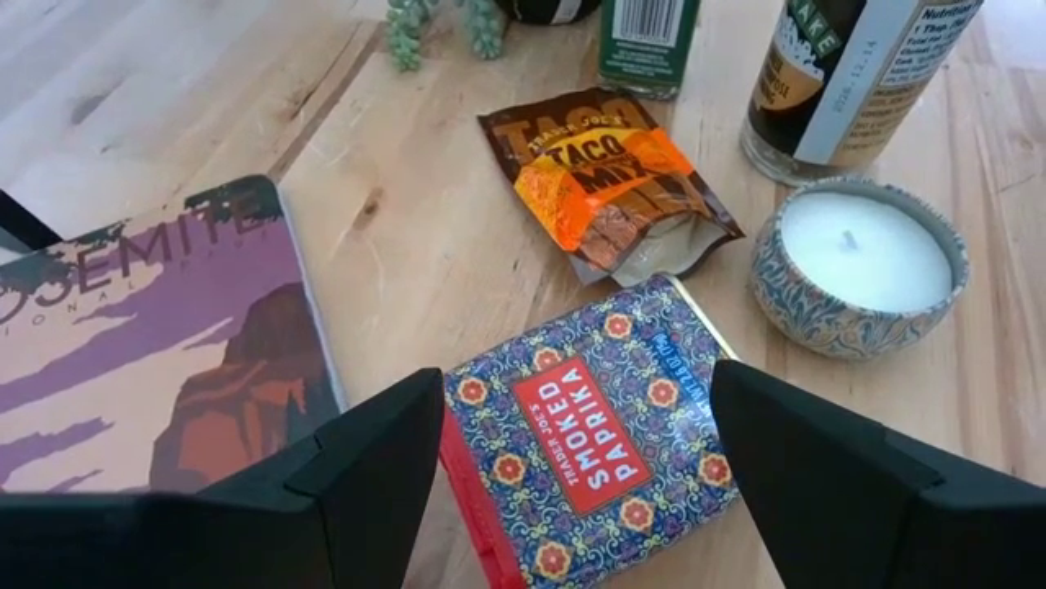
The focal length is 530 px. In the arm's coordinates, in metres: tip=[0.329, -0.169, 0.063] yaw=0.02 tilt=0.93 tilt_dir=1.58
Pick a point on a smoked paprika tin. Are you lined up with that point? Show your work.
Smoked paprika tin: pixel (597, 427)
Going straight down, the gripper lands at: (567, 436)
Gap right in the image: about 0.008 m
Gap up in the image: about 0.002 m
Image right, in the arm's axes = (cos(yaw), sin(yaw)) = (cos(0.02), sin(0.02)) = (1.000, 0.020)
Image up, in the arm's axes = (-sin(yaw), cos(yaw)) = (-0.020, 1.000)
Move = gap right * image right + gap up * image up = 0.008 * (1.000, 0.020) + 0.002 * (-0.020, 1.000) = (0.008, 0.002) m
Goal = tip + move = (0.329, -0.169) + (0.008, 0.002) = (0.337, -0.167) m
Distance to move = sqrt(0.008^2 + 0.002^2) = 0.008 m
Lined up (within 0.02 m)? 0.008 < 0.02, so yes
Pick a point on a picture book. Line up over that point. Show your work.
Picture book: pixel (133, 360)
Going straight down, the gripper lands at: (567, 436)
Gap right in the image: about -0.153 m
Gap up in the image: about 0.042 m
Image right, in the arm's axes = (cos(yaw), sin(yaw)) = (cos(0.02), sin(0.02)) = (1.000, 0.020)
Image up, in the arm's axes = (-sin(yaw), cos(yaw)) = (-0.020, 1.000)
Move = gap right * image right + gap up * image up = -0.153 * (1.000, 0.020) + 0.042 * (-0.020, 1.000) = (-0.154, 0.039) m
Goal = tip + move = (0.329, -0.169) + (-0.154, 0.039) = (0.175, -0.130) m
Distance to move = sqrt((-0.154)^2 + 0.039^2) = 0.159 m
Lined up before moving (within 0.02 m)? 0.159 >= 0.02, so no
